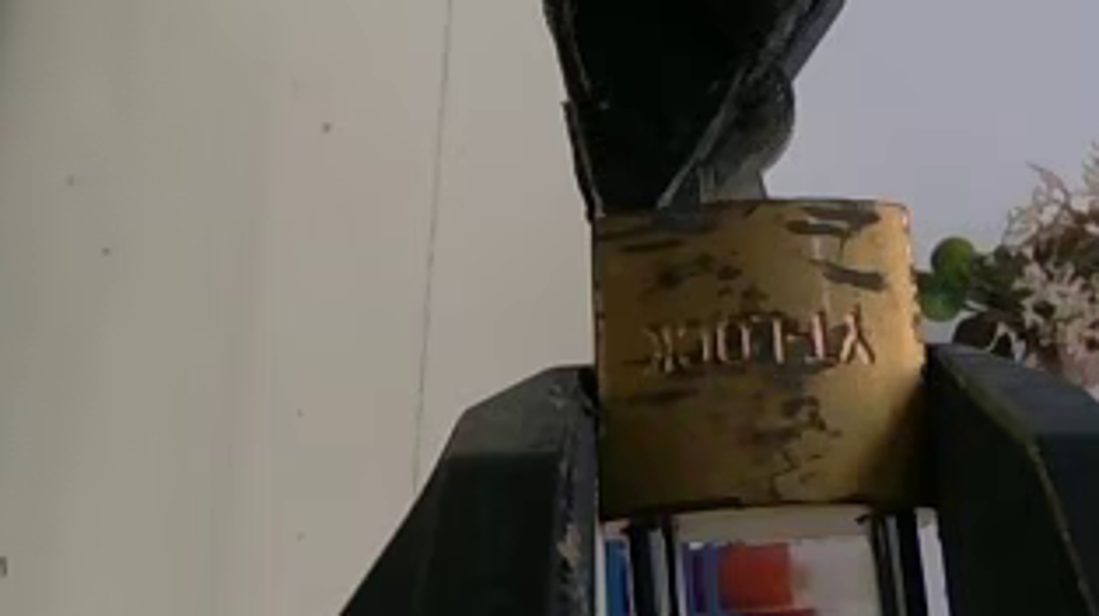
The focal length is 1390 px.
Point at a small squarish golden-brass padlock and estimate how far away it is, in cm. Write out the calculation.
Position in the image: (754, 320)
Endpoints: (596, 362), (922, 350)
Span in pixels = √((922 - 596)² + (362 - 350)²) = 326 px
Actual span ≈ 2.3 cm
Distance = focal length × actual span / span in pixels = 1390 × 2.3 / 326 = 9.8 cm
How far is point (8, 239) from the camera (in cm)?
19.0
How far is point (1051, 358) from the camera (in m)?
0.704
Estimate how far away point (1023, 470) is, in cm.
7.8
